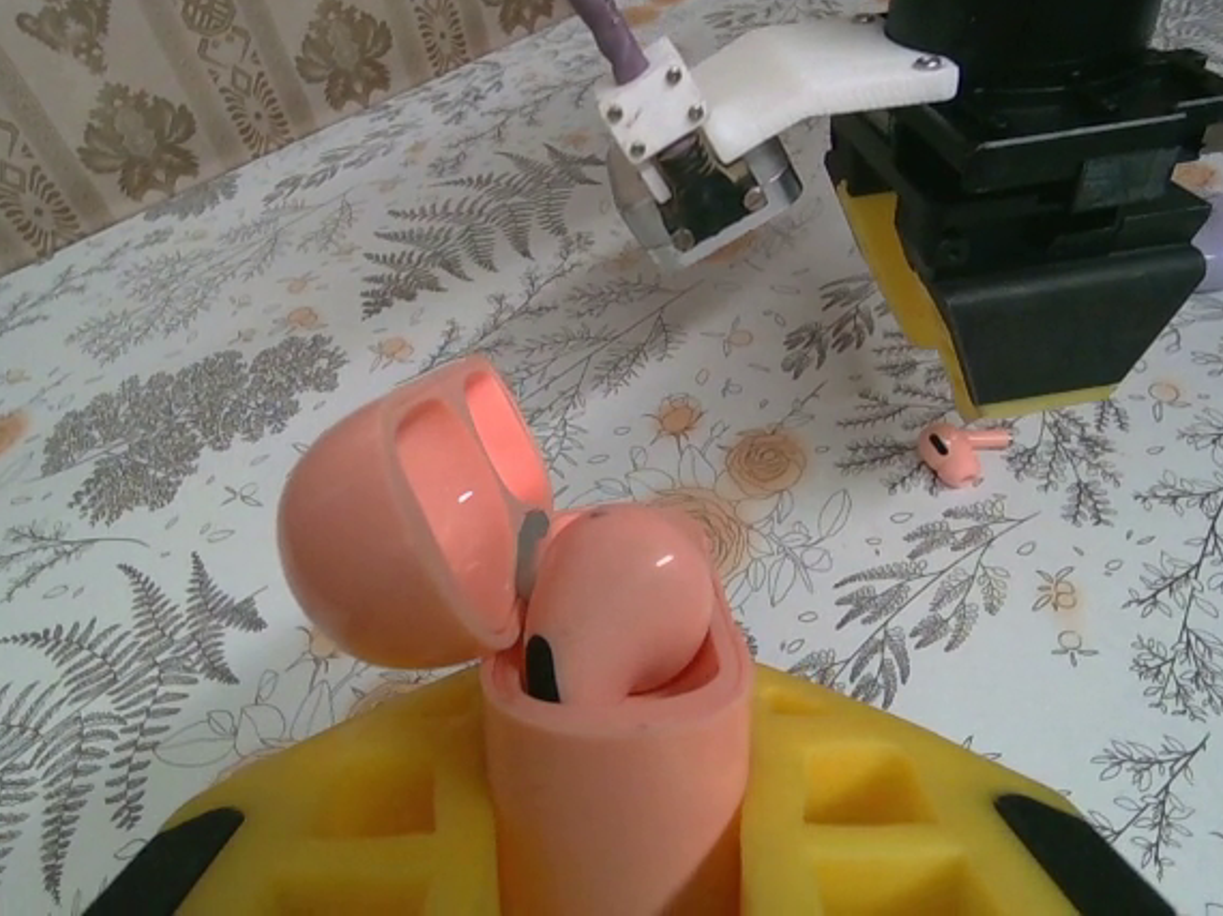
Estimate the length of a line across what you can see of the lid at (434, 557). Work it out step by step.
True size ≈ 2.0 cm
Endpoints: (361, 411), (483, 655)
Size in the image = sqrt((483 - 361)^2 + (655 - 411)^2) = 273 px
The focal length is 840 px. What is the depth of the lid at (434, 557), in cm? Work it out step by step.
Distance = focal length * true size / size in the image = 840 * 2.0 / 273 = 6.2 cm
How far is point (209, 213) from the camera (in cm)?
47.8
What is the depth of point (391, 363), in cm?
35.9
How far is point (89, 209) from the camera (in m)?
0.511
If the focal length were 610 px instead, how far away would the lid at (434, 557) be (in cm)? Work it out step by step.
Distance = focal length * true size / size in the image = 610 * 2.0 / 273 = 4.5 cm
